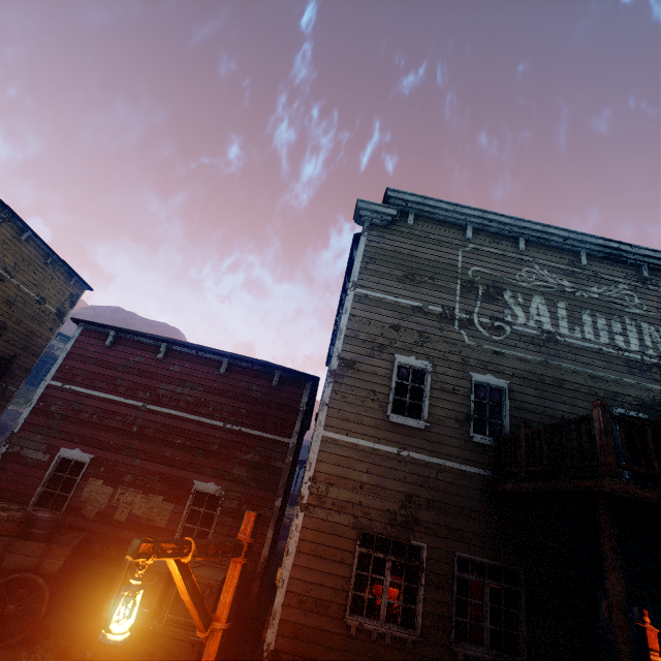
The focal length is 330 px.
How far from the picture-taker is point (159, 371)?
10.8 meters

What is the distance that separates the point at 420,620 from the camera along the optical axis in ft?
20.4

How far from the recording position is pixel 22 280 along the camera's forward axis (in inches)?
580

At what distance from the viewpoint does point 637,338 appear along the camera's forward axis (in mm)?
9453

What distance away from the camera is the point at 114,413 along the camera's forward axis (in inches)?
397

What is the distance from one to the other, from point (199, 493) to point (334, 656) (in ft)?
47.4

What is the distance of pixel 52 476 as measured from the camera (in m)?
9.30

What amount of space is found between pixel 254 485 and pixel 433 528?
16.7 ft

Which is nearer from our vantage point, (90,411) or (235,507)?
(235,507)

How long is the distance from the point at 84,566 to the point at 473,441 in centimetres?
1017

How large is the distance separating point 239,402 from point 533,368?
338 inches

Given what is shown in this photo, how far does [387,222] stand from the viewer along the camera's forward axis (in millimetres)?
10414

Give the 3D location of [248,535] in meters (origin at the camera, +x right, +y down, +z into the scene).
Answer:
(-1.01, 2.52, 4.07)

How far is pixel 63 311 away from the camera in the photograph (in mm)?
17312

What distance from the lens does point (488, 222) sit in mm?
10641

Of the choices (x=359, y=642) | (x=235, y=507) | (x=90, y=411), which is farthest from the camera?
(x=90, y=411)

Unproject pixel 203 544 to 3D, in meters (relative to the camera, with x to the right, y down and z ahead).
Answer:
(-1.34, 2.26, 3.49)

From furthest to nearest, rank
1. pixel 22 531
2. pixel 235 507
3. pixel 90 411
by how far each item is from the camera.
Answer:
pixel 90 411
pixel 235 507
pixel 22 531

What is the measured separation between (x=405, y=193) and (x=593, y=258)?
21.0 ft

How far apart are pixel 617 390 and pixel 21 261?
22332mm

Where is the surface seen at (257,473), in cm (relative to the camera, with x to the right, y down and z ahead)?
(-214, 420, 970)

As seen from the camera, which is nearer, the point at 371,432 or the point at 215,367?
the point at 371,432

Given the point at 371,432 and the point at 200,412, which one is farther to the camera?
the point at 200,412
